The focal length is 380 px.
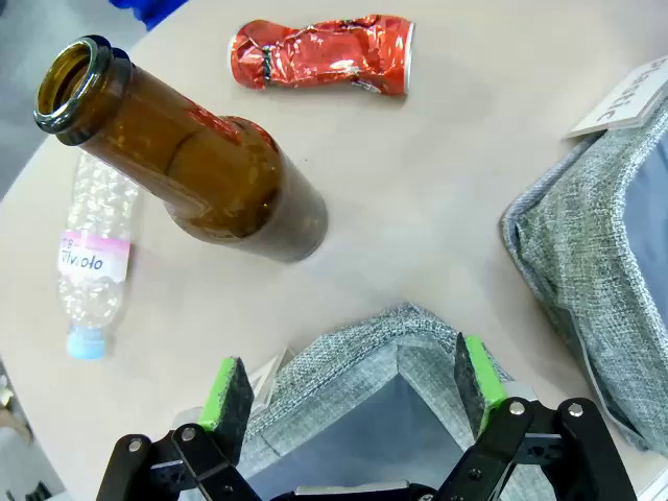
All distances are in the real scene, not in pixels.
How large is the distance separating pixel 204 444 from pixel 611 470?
103 millimetres

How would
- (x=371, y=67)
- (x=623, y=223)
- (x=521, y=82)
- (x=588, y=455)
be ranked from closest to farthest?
1. (x=588, y=455)
2. (x=623, y=223)
3. (x=371, y=67)
4. (x=521, y=82)

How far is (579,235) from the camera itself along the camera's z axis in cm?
14.5

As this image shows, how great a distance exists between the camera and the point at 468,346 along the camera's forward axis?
12.9 centimetres

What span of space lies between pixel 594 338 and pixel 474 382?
0.290 feet

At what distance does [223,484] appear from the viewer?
7.4cm

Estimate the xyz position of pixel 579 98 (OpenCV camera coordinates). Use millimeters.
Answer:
(186, -119, 227)

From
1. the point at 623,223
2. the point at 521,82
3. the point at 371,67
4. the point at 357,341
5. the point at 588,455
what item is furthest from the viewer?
the point at 521,82

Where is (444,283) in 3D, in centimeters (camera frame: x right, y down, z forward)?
(6.9, 1.7, 23.2)

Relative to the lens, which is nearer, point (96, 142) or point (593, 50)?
point (96, 142)

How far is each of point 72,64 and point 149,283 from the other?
0.222 meters

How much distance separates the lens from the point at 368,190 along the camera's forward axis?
9.63 inches

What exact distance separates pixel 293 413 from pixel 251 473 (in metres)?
0.060

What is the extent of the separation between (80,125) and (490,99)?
0.826 ft

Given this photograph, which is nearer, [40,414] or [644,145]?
[644,145]

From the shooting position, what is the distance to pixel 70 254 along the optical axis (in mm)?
217

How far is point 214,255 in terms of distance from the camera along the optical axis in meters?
0.256

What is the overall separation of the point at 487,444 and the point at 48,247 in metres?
0.371

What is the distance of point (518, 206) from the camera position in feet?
0.738

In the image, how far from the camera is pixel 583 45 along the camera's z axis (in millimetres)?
229

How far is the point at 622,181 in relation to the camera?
115mm

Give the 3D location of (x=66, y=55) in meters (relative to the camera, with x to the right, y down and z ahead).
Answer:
(-0.064, -0.048, 0.065)

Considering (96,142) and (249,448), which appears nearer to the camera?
(96,142)
